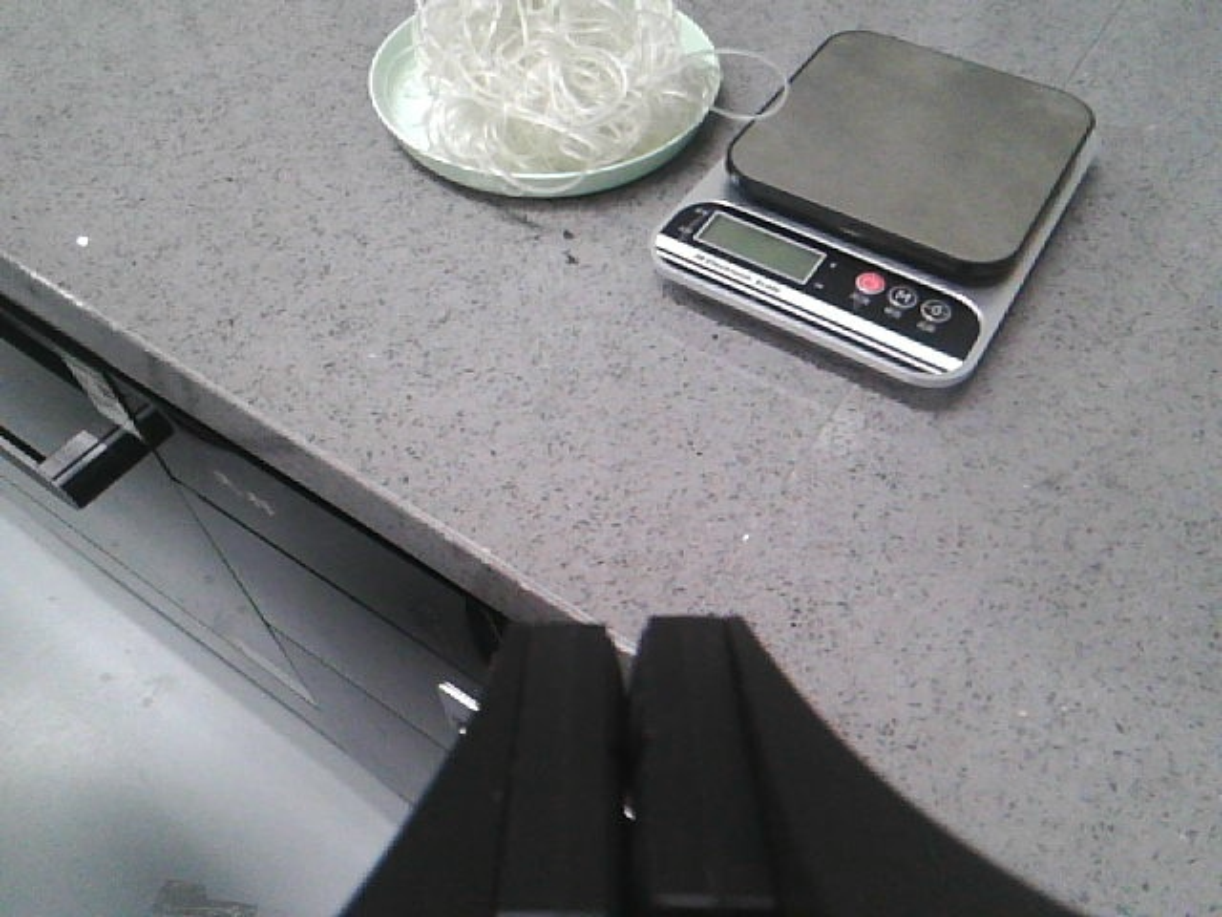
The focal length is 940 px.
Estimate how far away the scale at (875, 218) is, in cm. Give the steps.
Real size ~ 14.0 cm
Edge pixels: (746, 129), (1033, 262)
Size in pixels = sqrt((1033 - 746)**2 + (262 - 129)**2) = 316 px
Depth = focal length * real size / size in pixels = 940 * 14.0 / 316 = 41.6 cm
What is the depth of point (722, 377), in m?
0.396
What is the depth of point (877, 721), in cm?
30.7
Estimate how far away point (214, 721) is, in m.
1.197
